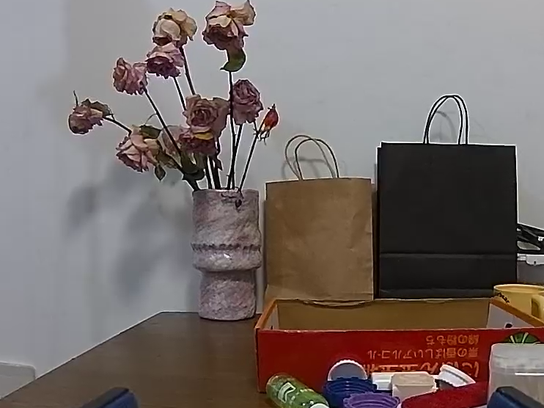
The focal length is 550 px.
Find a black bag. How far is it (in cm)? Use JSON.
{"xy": [445, 199], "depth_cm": 95.4}
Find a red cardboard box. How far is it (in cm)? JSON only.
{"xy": [302, 338], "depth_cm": 56.9}
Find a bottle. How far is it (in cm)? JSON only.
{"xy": [302, 404], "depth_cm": 47.9}
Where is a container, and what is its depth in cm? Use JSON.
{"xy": [534, 368], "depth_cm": 41.0}
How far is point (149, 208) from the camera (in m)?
1.108
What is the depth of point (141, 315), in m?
1.127
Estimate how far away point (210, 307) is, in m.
1.003
